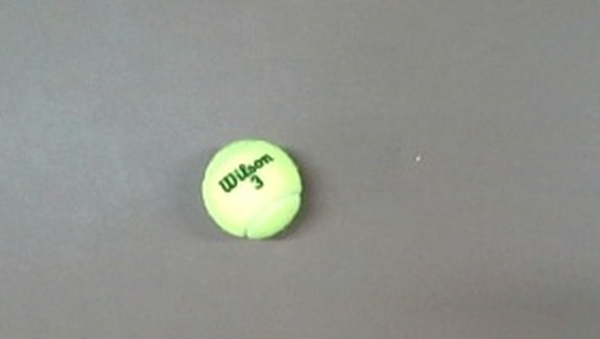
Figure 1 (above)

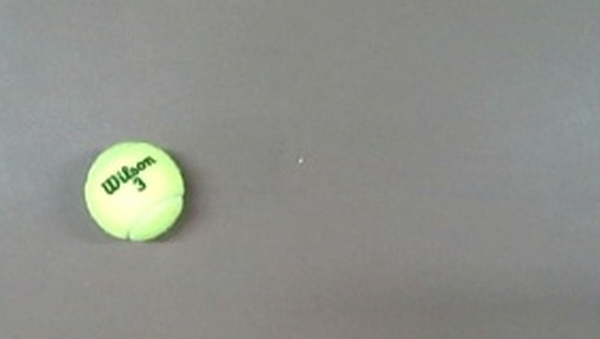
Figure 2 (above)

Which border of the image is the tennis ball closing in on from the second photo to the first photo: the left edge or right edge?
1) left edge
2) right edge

2)

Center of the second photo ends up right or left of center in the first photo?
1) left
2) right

2)

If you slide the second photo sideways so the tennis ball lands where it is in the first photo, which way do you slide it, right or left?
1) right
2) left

1)

